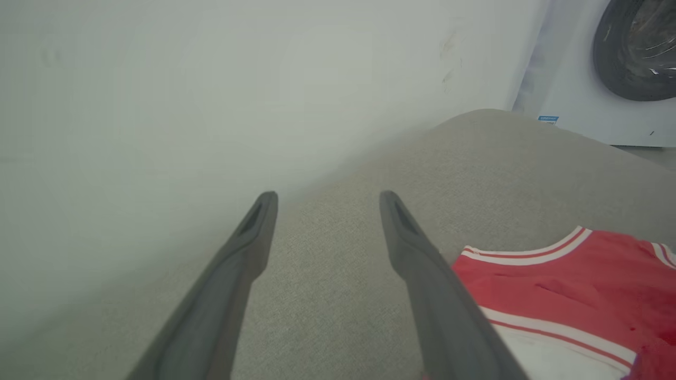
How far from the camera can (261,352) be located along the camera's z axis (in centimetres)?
23.7

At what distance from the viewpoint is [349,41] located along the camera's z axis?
0.481 metres

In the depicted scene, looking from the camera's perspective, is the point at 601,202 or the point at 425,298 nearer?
the point at 425,298

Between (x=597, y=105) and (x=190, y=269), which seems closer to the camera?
(x=190, y=269)

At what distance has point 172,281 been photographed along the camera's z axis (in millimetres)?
313

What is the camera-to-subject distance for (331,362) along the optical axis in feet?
0.739

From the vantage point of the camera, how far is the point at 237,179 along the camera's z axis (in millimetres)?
478

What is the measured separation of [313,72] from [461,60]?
47.2cm

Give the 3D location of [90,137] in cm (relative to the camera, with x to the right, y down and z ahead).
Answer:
(-32.4, -5.8, 32.6)

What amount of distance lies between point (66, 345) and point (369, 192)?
40.9 centimetres

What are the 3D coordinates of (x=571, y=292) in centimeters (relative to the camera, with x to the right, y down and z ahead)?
(20.8, 9.9, 21.8)

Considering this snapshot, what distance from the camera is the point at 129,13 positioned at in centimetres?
29.4

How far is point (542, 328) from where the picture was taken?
0.208m

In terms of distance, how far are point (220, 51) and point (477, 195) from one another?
42.5 centimetres

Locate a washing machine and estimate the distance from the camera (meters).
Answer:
[607, 68], 0.806 meters

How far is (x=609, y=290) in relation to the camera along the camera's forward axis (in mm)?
241

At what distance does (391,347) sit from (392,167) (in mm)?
285

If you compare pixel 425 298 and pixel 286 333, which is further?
pixel 286 333
